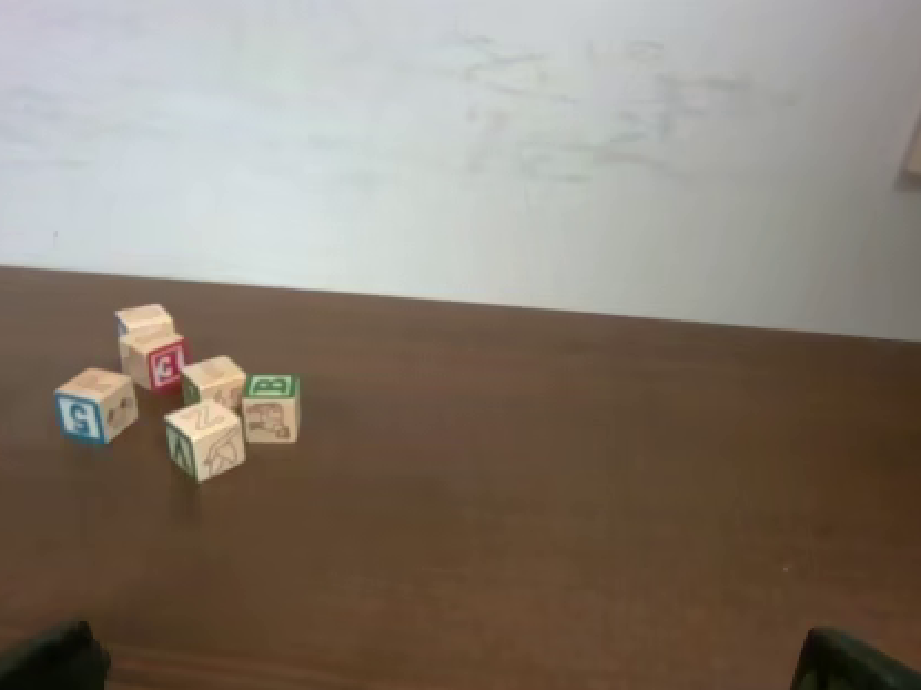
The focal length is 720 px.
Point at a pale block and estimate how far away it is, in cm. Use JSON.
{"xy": [200, 429], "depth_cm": 38.1}
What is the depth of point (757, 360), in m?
0.571
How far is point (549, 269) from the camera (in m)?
0.609
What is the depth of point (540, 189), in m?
0.574
